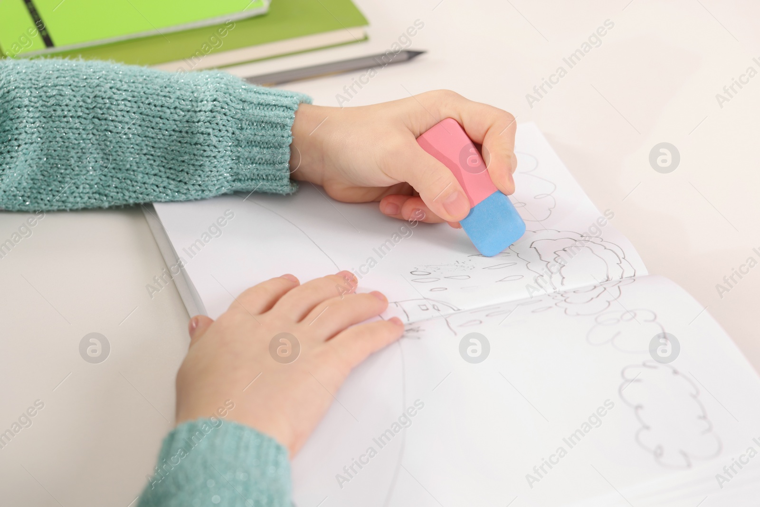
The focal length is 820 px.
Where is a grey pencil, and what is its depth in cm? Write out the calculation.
Pixel: (334, 68)
Opposite edges: (245, 80), (423, 52)
Apparent size = √((423 − 245)² + (80 − 52)²) = 180 px
Real size ≈ 9.8 cm
Distance = focal length × real size / apparent size = 820 × 9.8 / 180 = 44.6 cm
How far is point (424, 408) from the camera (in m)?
0.28
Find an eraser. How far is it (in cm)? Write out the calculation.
Pixel: (477, 186)
Opposite edges: (439, 124), (507, 245)
Apparent size = √((507 − 439)² + (245 − 124)²) = 139 px
Real size ≈ 5.9 cm
Distance = focal length × real size / apparent size = 820 × 5.9 / 139 = 34.8 cm
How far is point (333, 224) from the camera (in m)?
0.37
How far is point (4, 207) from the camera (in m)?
0.36
